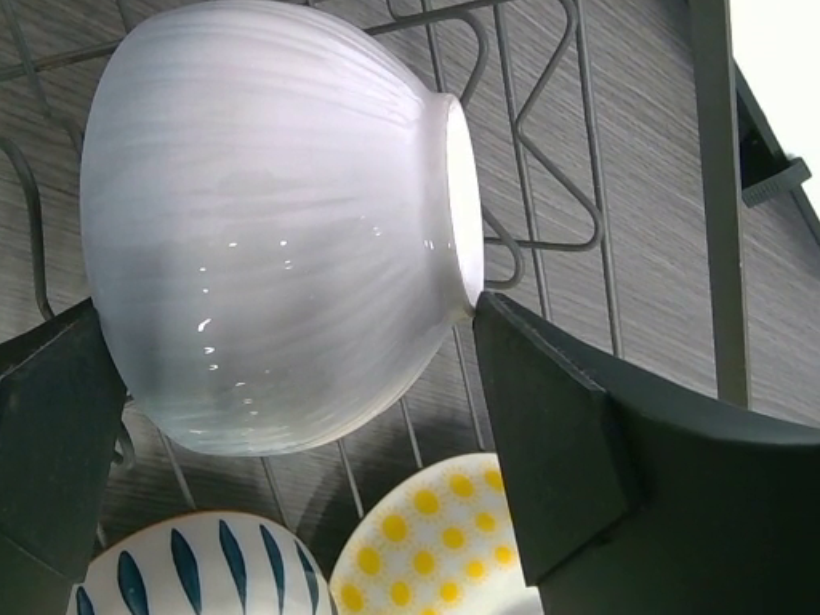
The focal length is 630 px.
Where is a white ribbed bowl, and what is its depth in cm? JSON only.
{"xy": [281, 226], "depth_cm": 11.7}
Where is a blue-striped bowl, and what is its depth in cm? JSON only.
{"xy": [217, 562], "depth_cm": 18.6}
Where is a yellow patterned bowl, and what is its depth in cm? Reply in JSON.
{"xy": [431, 551], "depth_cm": 23.0}
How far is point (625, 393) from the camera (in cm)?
8.5
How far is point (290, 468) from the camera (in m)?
0.264
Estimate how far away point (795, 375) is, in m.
0.399
